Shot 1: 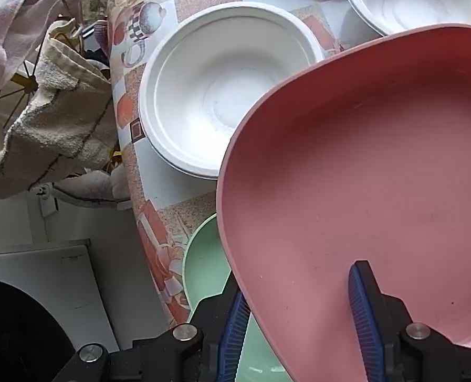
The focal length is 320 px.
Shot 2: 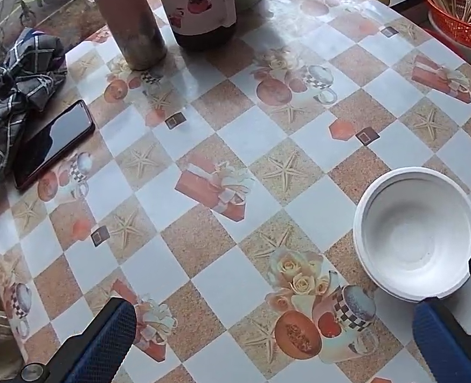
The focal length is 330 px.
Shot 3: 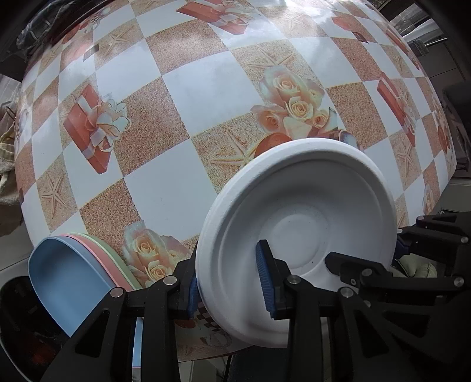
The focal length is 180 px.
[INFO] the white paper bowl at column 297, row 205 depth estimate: 124 mm
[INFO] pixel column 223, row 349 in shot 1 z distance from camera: 75 mm
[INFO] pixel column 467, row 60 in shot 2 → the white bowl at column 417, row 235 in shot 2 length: 1138 mm
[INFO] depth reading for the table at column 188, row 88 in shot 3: 134 mm
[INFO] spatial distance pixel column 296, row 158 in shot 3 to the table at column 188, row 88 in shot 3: 114 mm
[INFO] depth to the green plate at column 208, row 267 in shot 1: 228 mm
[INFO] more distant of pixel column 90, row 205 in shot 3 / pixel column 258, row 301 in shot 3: pixel column 90, row 205 in shot 3
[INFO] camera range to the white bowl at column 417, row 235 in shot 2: 310 mm
